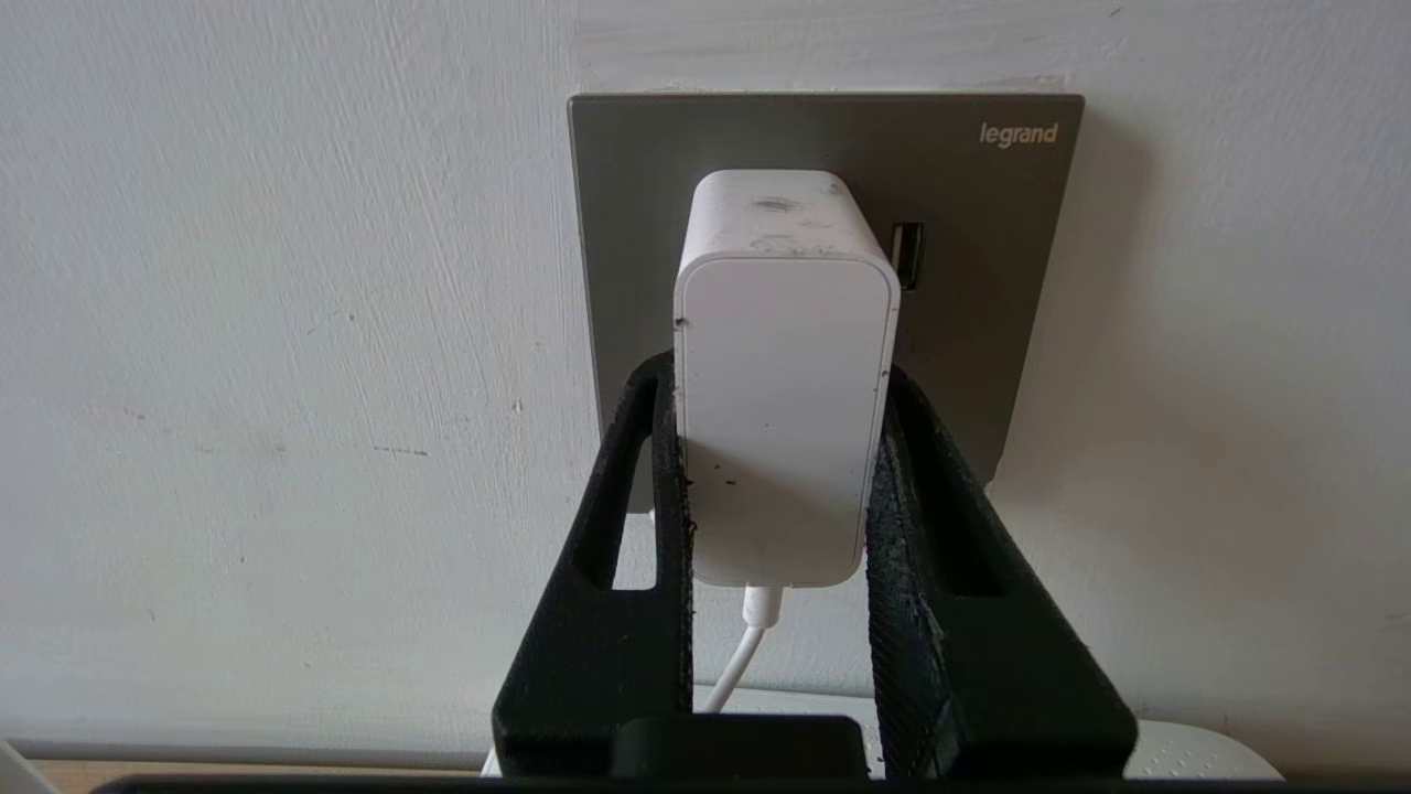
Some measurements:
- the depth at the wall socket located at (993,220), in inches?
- Maybe 5.1 in.
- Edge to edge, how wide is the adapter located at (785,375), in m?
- Approximately 0.030 m.
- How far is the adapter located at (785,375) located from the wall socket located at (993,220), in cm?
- Approximately 5.9 cm.
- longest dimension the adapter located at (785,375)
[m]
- I make the adapter located at (785,375) about 0.070 m.
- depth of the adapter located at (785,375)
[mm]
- It's about 100 mm away.
